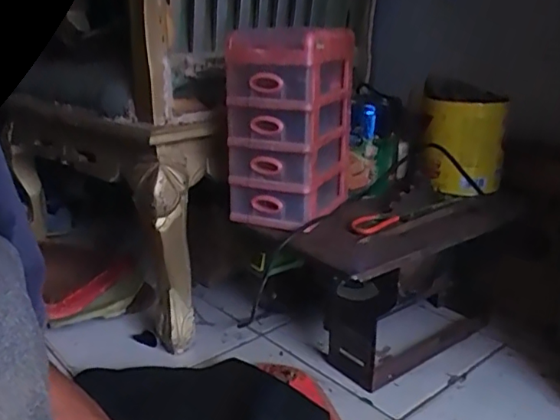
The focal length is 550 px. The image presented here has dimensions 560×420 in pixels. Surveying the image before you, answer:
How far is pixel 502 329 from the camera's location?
960 mm

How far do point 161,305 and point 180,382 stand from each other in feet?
0.444

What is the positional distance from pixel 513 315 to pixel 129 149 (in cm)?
69.9

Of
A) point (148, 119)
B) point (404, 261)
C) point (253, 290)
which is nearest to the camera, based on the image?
point (404, 261)

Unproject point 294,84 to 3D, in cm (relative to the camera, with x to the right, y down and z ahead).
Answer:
(1.8, -15.8, 69.2)

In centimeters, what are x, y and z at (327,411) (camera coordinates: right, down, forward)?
(6.4, 27.1, 74.2)

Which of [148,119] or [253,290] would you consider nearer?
[148,119]

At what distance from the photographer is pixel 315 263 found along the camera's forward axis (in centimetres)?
70.0

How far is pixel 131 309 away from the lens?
100.8 cm

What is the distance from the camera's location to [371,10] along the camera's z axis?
94.3 cm

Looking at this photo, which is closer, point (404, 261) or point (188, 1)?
point (404, 261)

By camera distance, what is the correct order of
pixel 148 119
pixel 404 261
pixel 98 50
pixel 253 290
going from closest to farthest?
pixel 404 261 < pixel 148 119 < pixel 98 50 < pixel 253 290

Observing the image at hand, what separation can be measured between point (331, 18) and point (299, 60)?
313 millimetres

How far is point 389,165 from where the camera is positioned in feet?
2.943

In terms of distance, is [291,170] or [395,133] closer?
[291,170]

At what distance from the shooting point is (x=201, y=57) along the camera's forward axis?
0.822 metres

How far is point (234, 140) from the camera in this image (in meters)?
0.748

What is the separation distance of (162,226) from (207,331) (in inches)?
9.62

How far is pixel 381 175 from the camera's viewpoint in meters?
0.899

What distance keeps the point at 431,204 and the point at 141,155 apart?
436 millimetres

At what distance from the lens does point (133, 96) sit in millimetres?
787

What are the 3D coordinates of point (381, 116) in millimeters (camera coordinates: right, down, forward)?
(168, -155, 906)

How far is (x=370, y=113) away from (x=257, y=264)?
286 mm
